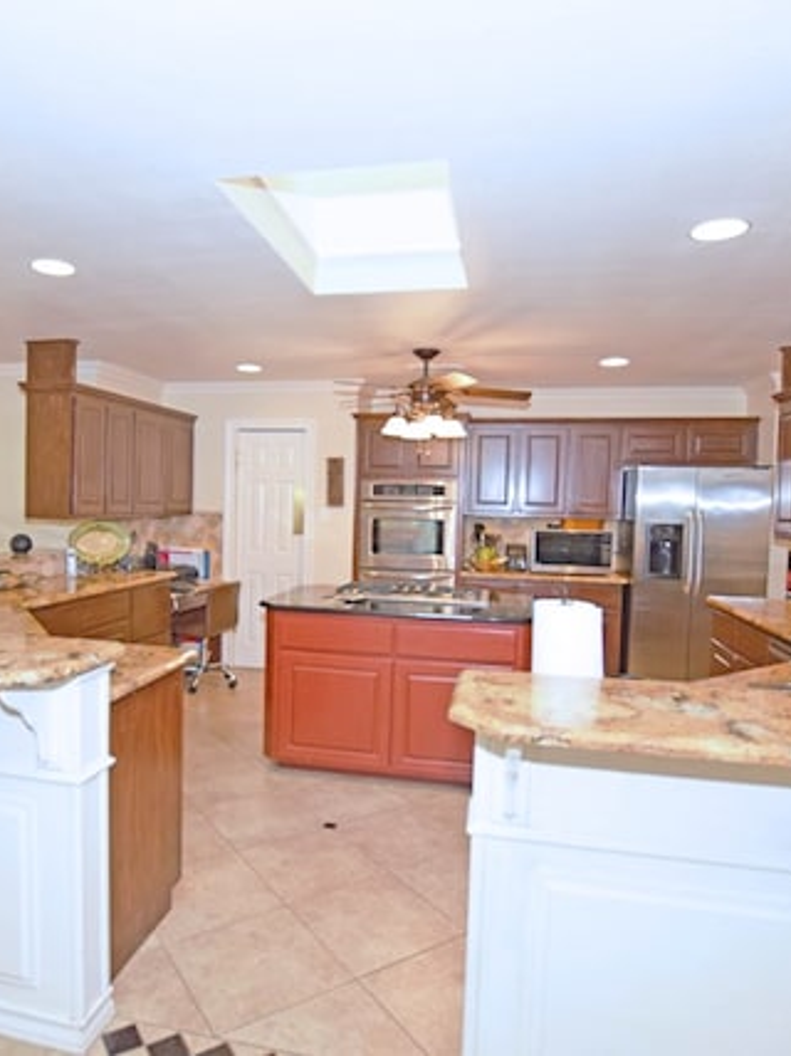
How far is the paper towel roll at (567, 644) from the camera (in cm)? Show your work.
Edge pixels: (566, 598), (566, 678)
Actual size ≈ 17.4 cm
Apparent size = 678 − 598 = 80 px
Focal length ≈ 750 px
Distance = focal length × actual size / apparent size = 750 × 17.4 / 80 = 163.1 cm
